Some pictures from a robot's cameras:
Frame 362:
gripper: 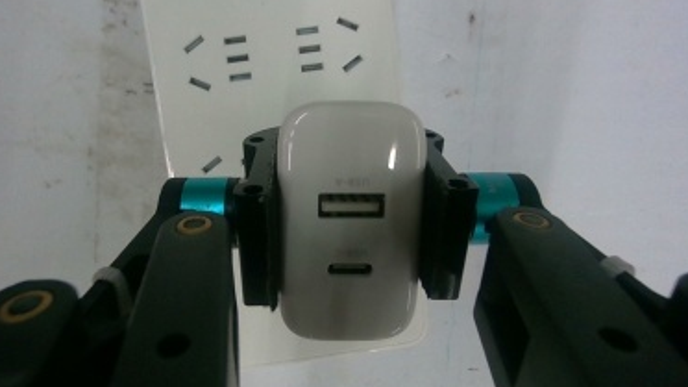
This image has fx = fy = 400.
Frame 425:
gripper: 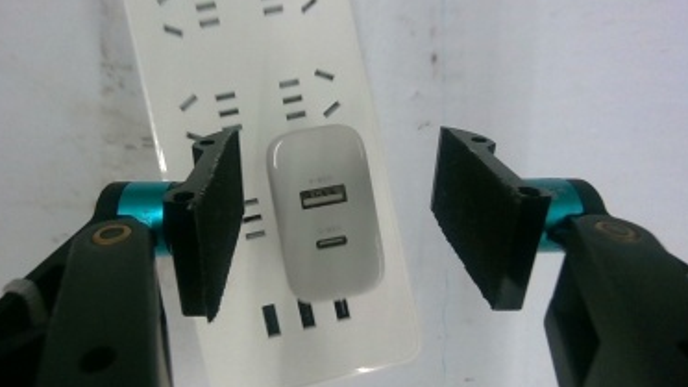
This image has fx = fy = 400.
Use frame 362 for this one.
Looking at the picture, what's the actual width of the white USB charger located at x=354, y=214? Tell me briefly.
About 33 mm across.
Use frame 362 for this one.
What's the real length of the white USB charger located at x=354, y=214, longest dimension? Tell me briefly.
About 60 mm, I think.
